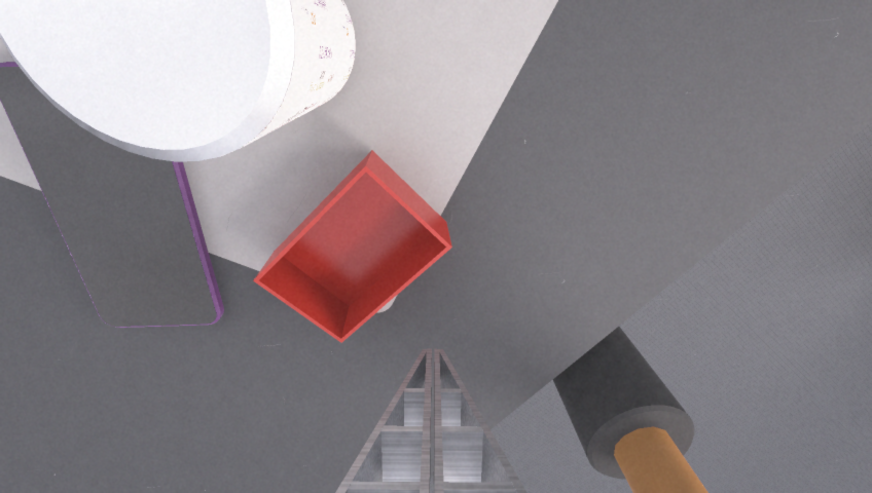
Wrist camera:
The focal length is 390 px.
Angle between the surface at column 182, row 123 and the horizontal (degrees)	0°
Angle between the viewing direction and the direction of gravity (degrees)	26°
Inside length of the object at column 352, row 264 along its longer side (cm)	8.7 cm
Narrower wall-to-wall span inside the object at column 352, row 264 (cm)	5.8 cm
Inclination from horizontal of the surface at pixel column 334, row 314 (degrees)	90°
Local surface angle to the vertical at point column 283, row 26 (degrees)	45°
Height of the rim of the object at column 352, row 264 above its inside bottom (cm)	3.4 cm
